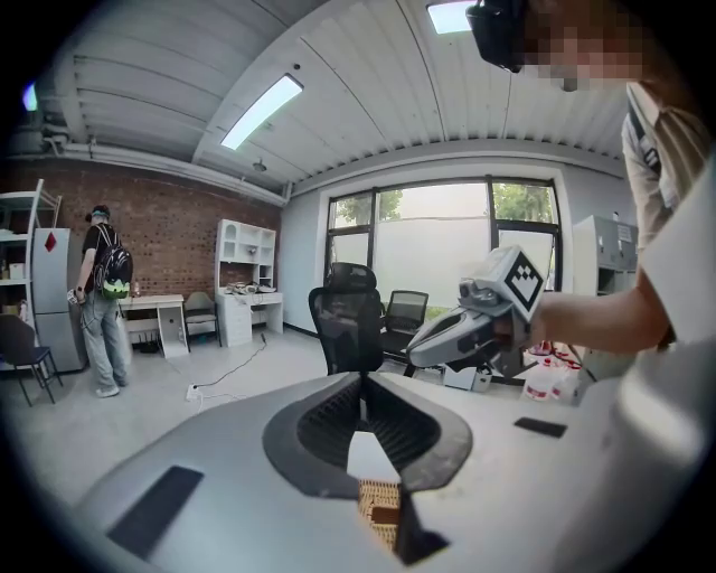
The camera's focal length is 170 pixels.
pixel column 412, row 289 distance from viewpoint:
7.8 ft.
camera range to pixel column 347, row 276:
3.1 ft.
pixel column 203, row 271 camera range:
6.9 ft.
